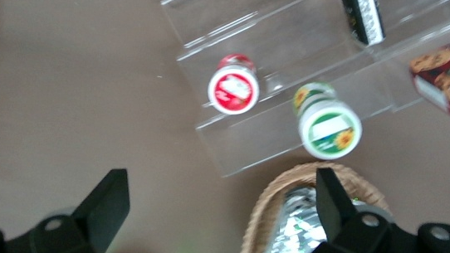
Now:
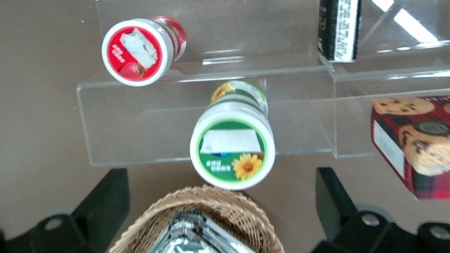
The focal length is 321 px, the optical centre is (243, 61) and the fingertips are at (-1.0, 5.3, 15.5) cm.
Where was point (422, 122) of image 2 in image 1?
[449, 68]
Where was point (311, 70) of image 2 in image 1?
[356, 57]
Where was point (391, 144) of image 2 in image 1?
[432, 91]
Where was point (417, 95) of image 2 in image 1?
[440, 45]
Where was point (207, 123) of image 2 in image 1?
[310, 122]
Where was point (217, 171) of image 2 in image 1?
[325, 149]
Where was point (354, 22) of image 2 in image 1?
[375, 12]
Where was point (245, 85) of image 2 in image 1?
[315, 85]
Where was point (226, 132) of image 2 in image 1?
[324, 123]
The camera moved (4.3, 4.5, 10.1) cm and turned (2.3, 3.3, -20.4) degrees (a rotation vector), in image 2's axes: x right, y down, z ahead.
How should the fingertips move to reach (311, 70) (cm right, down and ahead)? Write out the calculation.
In image 1: (356, 57)
Lens distortion: small
Without the rotation = (356, 57) rotated by (-2.3, -3.3, 20.4) degrees = (328, 105)
Parallax in y = 105 - 70 = 35 px
Pixels from centre = 105 - 61 = 44 px
Depth = (focal length * move down - pixels from centre * move ahead) / parallax = (321 * 4.5 - 44 * 10.1) / 35 = (1444.5 - 444.4) / 35 = 1000.1 / 35 = 28.6 cm
Right of the camera = (x - centre x) * depth / focal length = (311 - 243) * 28.6 / 321 = 6.1 cm
Down from the camera = (y - centre y) * depth / focal length = (70 - 61) * 28.6 / 321 = 0.8 cm
Offset = (right, down, depth) - fingertips = (6.1, 0.8, 28.6) - (-1.0, 5.3, 15.5) = (7.1, -4.5, 13.1) cm
Would closing now pinch that exact spot? no
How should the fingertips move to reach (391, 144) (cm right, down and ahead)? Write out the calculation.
In image 1: (432, 91)
Lens distortion: small, but the point shifts too little to triangulate reliably
Depth: about 23.5 cm
Right of the camera = (x - centre x) * depth / focal length = (391 - 243) * 23.5 / 321 = 10.8 cm
Down from the camera = (y - centre y) * depth / focal length = (144 - 61) * 23.5 / 321 = 6.1 cm
Offset = (right, down, depth) - fingertips = (10.8, 6.1, 23.5) - (-1.0, 5.3, 15.5) = (11.8, 0.8, 8.0) cm
Would closing now pinch that exact spot? no
